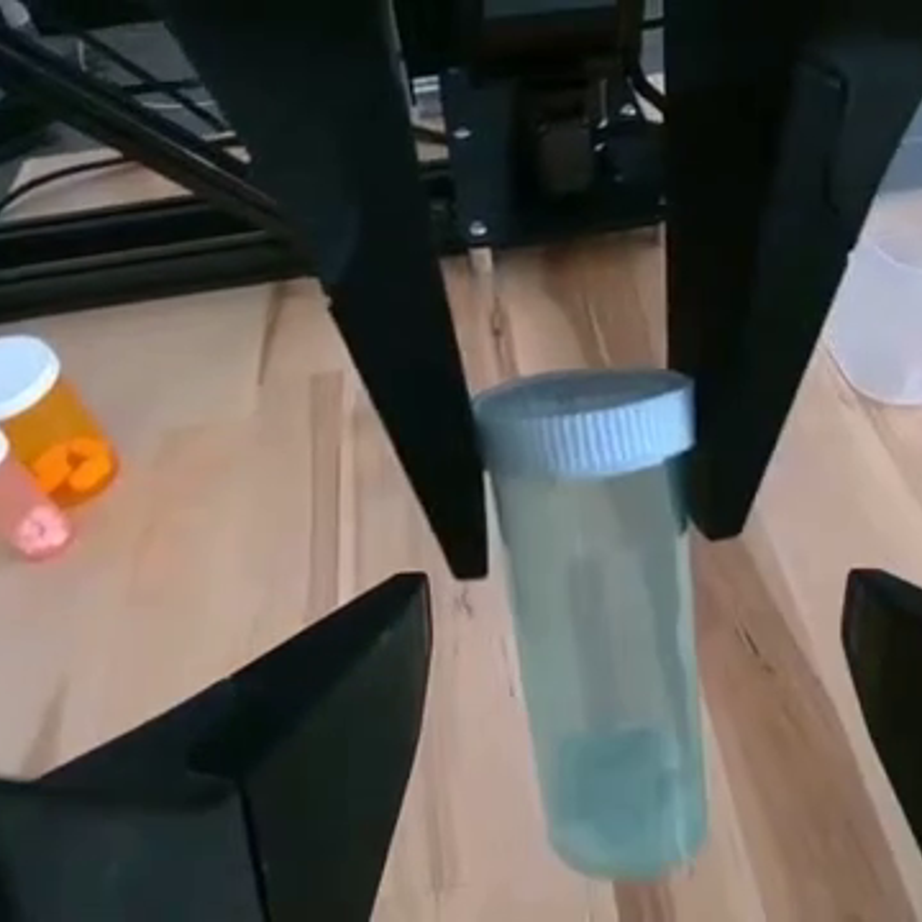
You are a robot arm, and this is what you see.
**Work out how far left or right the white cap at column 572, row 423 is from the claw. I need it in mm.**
10 millimeters to the left to line up with the white cap at column 572, row 423.

